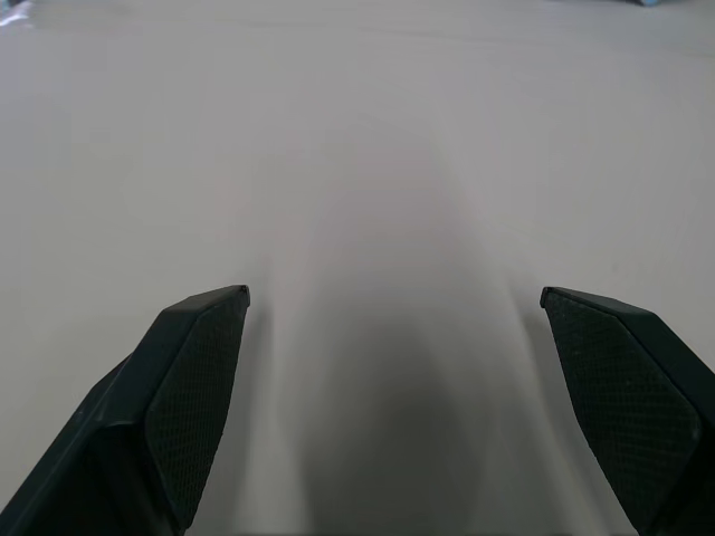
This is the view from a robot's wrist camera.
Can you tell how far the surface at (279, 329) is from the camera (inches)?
4.7 in

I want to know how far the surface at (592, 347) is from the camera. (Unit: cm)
8.1 cm

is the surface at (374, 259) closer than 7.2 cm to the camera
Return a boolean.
false

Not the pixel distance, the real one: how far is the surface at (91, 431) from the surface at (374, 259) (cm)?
9.4 cm

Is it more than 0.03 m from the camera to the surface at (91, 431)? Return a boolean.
true

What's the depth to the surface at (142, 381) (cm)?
6.1 cm

